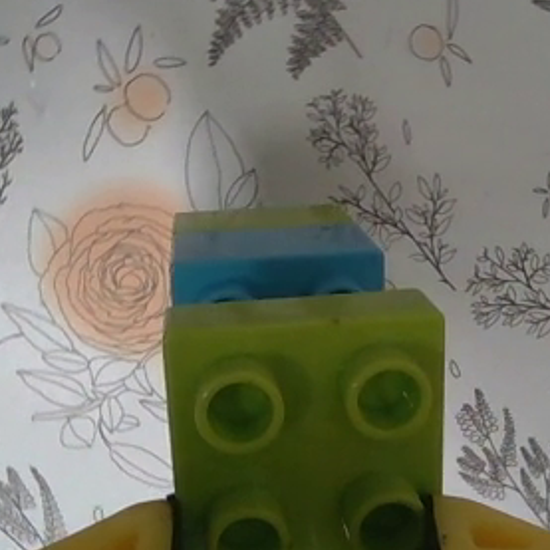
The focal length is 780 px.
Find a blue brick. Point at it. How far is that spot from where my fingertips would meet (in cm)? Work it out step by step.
Where the fingertips would meet: pixel (301, 543), depth ≈ 9.3 cm
Blue brick: pixel (300, 259), depth ≈ 11.6 cm
Ahead = object depth - fingertip depth = 11.6 - 9.3 = 2.3 cm
Right of the fingertips ≈ 0.0 cm
Down from the fingertips ≈ -3.4 cm
Distance = sqrt(ahead^2 + right^2 + down^2) = sqrt(2.3^2 + 0.0^2 + (-3.4)^2) = 4.1 cm
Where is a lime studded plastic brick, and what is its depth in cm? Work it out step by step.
Location: (306, 398)
Opposite edges: (179, 507), (421, 507)
Apparent size = 421 - 179 = 242 px
True size ≈ 2.7 cm
Depth = focal length * true size / apparent size = 780 * 2.7 / 242 = 8.7 cm
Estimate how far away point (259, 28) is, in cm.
17.9
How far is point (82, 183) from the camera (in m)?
0.18
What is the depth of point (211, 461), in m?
0.09
